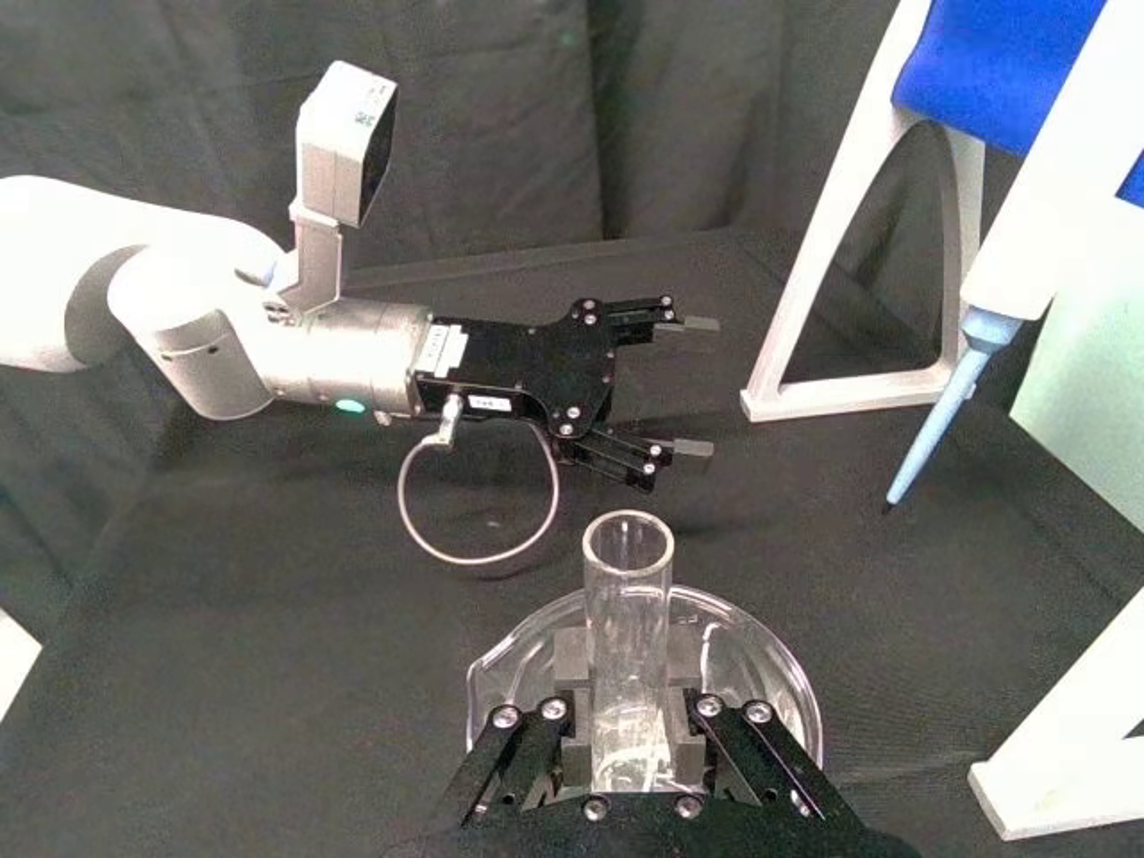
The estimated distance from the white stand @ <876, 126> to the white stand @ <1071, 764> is 12.5 inches.
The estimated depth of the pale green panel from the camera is 29.0 inches.
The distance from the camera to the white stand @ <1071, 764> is 9.7 inches.
